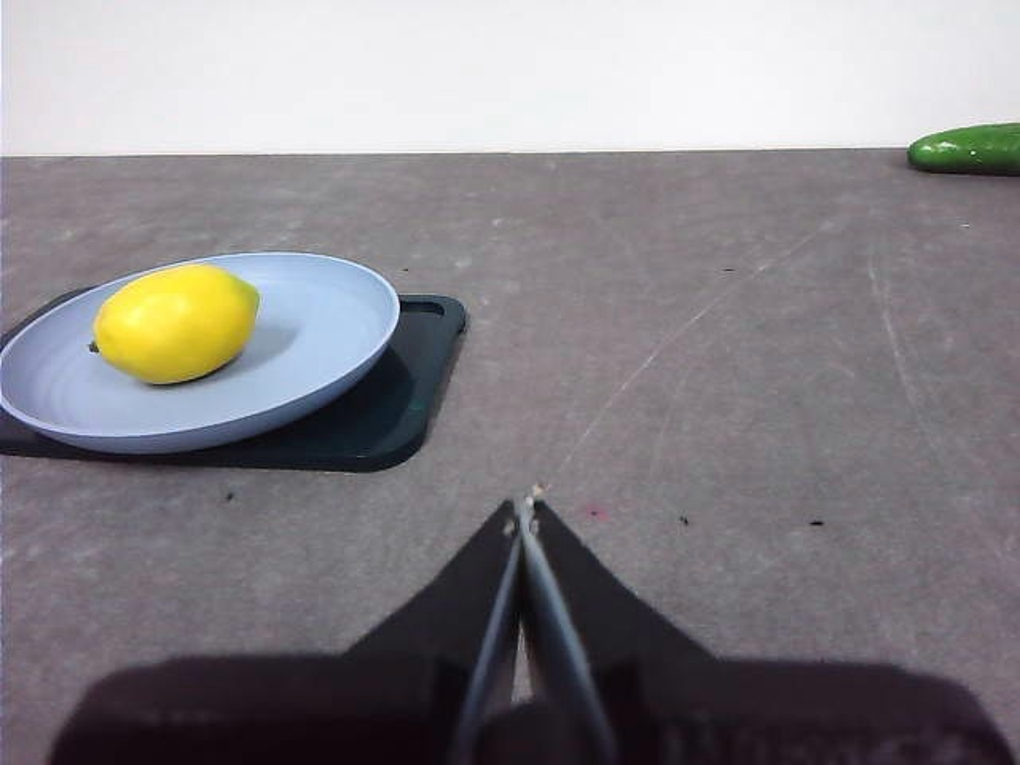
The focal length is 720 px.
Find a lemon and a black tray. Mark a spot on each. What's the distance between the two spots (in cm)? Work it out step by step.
Lemon: at (176, 322), depth: about 34.9 cm
Black tray: at (373, 426), depth: about 35.1 cm
Offset in the image plane: about 10.7 cm
Depth offset = 35.1 - 34.9 = 0.2 cm
Total distance = sqrt(offset in the image plane^2 + depth offset^2) = sqrt(10.7^2 + 0.2^2) = 10.7 cm
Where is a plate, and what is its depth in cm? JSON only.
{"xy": [327, 309], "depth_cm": 43.3}
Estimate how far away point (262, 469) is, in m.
0.34
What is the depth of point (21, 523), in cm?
31.1
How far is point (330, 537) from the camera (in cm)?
29.9
